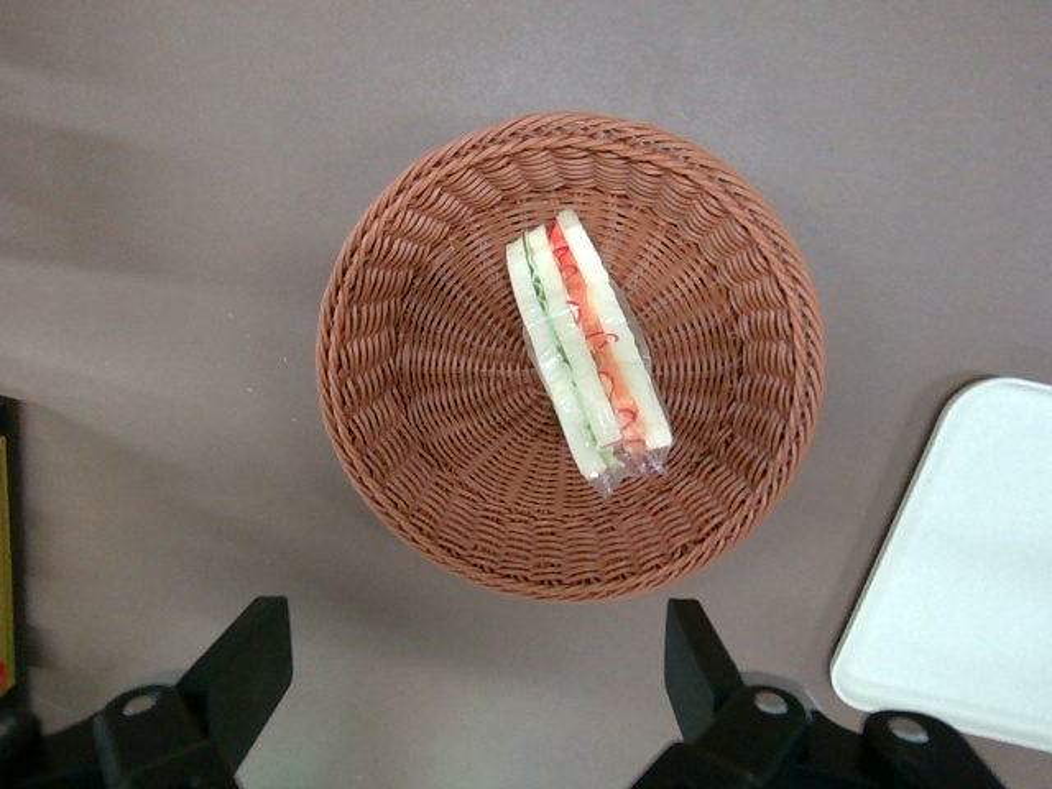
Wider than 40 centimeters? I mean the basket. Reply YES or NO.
NO

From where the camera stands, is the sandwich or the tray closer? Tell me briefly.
Of the sandwich and the tray, the shallower in depth is the sandwich.

